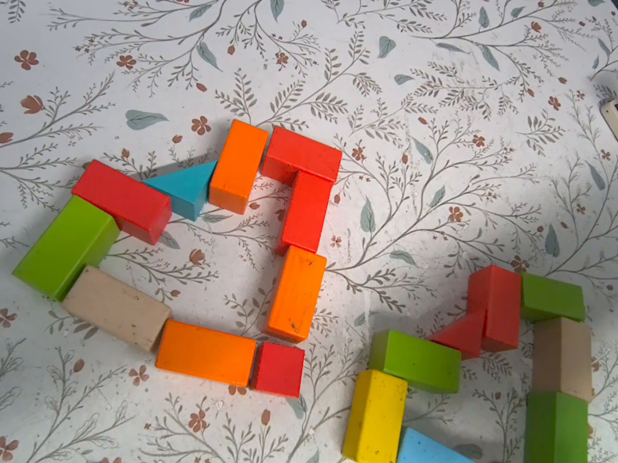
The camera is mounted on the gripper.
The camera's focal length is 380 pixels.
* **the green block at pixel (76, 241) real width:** 33 mm
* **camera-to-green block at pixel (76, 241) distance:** 245 mm
